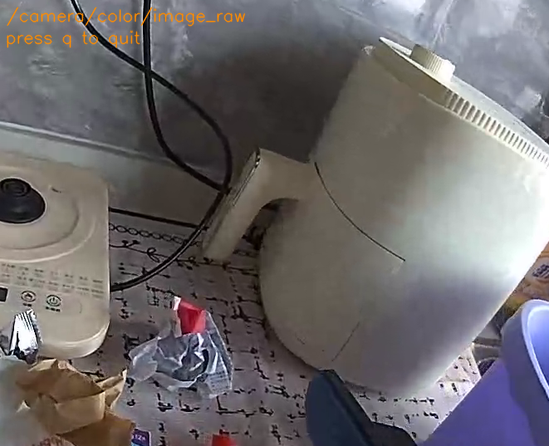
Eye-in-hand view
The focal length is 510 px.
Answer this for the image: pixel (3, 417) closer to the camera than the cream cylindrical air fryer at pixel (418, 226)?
Yes.

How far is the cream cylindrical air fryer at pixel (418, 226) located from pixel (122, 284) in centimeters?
23.2

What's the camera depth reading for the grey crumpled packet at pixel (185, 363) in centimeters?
33.0

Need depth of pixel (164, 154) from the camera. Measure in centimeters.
50.8

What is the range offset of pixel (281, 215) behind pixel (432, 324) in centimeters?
6.8

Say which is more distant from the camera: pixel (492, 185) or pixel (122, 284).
pixel (122, 284)

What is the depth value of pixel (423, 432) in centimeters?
43.7

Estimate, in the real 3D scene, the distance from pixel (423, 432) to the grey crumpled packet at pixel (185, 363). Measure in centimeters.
25.1

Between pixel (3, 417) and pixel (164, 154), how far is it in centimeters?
32.8

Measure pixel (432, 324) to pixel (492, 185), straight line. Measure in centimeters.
12.4

